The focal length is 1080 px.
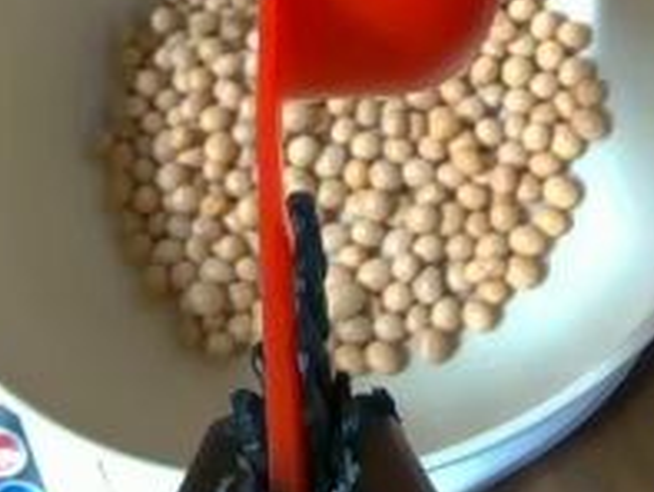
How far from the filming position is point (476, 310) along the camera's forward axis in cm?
22.5

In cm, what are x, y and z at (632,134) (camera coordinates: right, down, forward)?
(6.3, -2.3, 22.4)

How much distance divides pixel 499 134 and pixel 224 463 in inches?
6.14

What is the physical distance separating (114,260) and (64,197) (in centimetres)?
1.8

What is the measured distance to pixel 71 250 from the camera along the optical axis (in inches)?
9.29

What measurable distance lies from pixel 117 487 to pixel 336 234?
0.264 ft

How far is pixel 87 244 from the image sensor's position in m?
0.241

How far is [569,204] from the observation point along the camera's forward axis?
229 millimetres

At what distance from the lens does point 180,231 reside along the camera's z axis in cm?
24.2

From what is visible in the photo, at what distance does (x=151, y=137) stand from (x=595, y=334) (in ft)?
0.365

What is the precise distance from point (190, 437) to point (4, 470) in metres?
0.096

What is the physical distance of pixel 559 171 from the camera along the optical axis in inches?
9.11

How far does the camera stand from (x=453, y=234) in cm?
23.0

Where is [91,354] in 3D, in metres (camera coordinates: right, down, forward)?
(-0.046, 0.021, 0.212)

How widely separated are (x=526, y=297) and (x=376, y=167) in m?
0.042

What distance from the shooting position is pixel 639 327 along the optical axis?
0.523 feet

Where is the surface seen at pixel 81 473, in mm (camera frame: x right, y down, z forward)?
(-58, 53, 260)

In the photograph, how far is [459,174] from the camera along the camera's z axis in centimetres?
23.3
